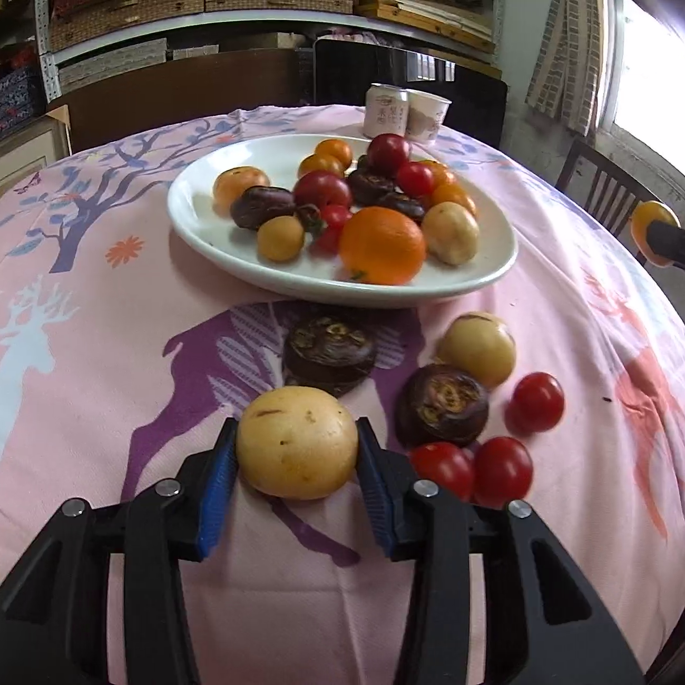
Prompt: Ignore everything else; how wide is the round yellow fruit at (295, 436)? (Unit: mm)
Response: 40 millimetres.

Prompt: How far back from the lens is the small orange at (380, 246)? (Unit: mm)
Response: 148 millimetres.

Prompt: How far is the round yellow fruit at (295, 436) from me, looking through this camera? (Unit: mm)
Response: 97 millimetres.

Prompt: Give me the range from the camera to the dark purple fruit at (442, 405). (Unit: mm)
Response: 121 millimetres.

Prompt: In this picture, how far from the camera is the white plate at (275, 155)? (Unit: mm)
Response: 278 millimetres.

